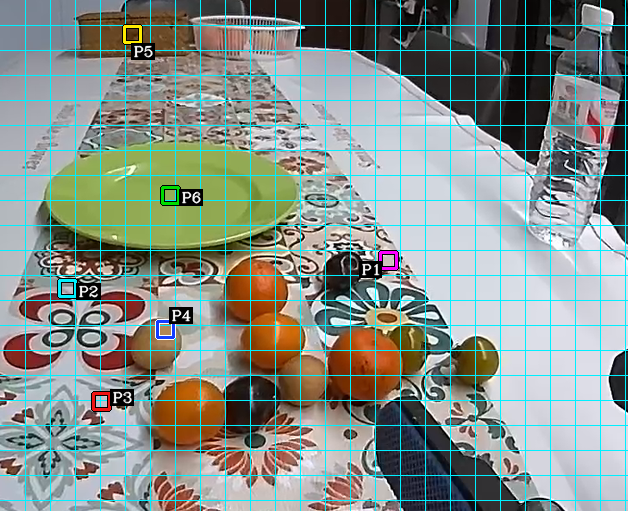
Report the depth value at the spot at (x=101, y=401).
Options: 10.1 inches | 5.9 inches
10.1 inches
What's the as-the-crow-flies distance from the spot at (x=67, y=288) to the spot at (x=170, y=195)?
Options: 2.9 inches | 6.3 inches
6.3 inches
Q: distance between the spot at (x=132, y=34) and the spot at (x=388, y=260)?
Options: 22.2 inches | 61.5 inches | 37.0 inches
37.0 inches
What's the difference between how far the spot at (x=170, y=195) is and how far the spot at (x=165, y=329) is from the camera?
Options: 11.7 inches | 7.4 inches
7.4 inches
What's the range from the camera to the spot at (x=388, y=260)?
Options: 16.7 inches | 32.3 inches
16.7 inches
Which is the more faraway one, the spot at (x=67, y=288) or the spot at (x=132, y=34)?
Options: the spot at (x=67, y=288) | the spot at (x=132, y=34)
the spot at (x=132, y=34)
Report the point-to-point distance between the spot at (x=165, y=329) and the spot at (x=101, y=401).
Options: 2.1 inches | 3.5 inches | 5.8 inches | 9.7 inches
2.1 inches
